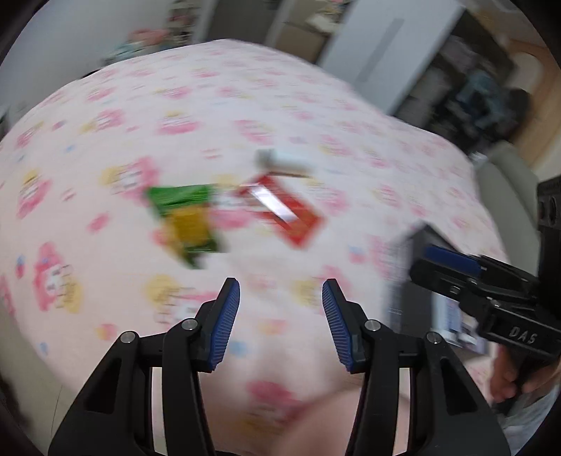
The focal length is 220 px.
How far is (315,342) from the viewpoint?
0.249 metres

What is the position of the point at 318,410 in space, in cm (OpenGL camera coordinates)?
(4.8, -22.9, -19.7)

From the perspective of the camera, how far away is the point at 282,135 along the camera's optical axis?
0.468 m

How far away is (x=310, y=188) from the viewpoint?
1.321 feet

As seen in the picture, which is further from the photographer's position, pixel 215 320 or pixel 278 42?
pixel 278 42

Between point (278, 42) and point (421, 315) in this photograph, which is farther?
point (278, 42)

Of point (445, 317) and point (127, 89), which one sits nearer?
point (445, 317)

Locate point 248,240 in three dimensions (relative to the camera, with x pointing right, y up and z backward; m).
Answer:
(-0.043, -0.017, -0.293)

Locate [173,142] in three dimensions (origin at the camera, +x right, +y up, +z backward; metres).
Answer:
(-0.185, 0.148, -0.323)

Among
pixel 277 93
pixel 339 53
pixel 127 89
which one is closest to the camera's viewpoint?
pixel 127 89

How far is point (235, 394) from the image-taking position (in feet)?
0.591

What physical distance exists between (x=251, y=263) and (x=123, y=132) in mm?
328

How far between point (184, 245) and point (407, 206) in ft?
1.814

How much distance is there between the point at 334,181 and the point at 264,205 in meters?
0.188

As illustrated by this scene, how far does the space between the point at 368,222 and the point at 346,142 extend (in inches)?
11.32

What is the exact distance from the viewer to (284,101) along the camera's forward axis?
1.885 ft

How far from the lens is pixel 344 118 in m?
0.674

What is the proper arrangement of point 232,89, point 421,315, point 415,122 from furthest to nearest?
point 415,122, point 232,89, point 421,315

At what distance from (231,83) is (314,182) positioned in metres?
0.412

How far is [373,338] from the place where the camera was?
0.068 metres

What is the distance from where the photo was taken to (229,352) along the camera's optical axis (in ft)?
0.675

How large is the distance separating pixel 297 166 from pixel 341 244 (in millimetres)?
164

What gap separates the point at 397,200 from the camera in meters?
0.516
